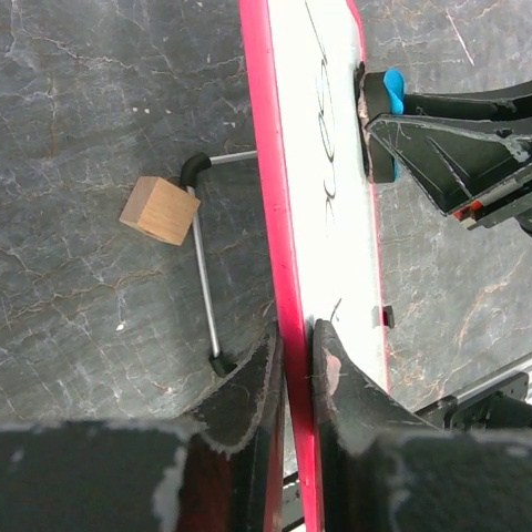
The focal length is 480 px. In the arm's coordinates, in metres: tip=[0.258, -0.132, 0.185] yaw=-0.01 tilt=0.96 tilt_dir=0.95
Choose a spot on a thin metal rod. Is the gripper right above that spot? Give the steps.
Thin metal rod: pixel (210, 316)
Going straight down, the gripper lands at: (112, 266)
Gap right in the picture ~ 0.064 m
Gap up in the picture ~ -0.041 m
Picture right, in the arm's axes = (cos(yaw), sin(yaw)) = (cos(-0.01), sin(-0.01)) = (1.000, -0.010)
Picture up, in the arm's axes = (-sin(yaw), cos(yaw)) = (0.010, 1.000)
Move = gap right * picture right + gap up * picture up = 0.064 * (1.000, -0.010) + (-0.041) * (0.010, 1.000) = (0.064, -0.042) m
Target = tip + move = (0.258, -0.132) + (0.064, -0.042) = (0.322, -0.174) m
Length of the move = sqrt(0.064**2 + (-0.042)**2) = 0.077 m
Lined up (within 0.02 m)? 0.077 >= 0.02, so no
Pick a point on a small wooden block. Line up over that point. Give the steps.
Small wooden block: pixel (157, 213)
Going straight down, the gripper lands at: (112, 266)
Gap right in the picture ~ 0.018 m
Gap up in the picture ~ 0.032 m
Picture right, in the arm's axes = (cos(yaw), sin(yaw)) = (cos(-0.01), sin(-0.01)) = (1.000, -0.010)
Picture up, in the arm's axes = (-sin(yaw), cos(yaw)) = (0.010, 1.000)
Move = gap right * picture right + gap up * picture up = 0.018 * (1.000, -0.010) + 0.032 * (0.010, 1.000) = (0.018, 0.032) m
Target = tip + move = (0.258, -0.132) + (0.018, 0.032) = (0.276, -0.100) m
Length of the move = sqrt(0.018**2 + 0.032**2) = 0.037 m
Lined up already (within 0.02 m)? 0.037 >= 0.02, so no
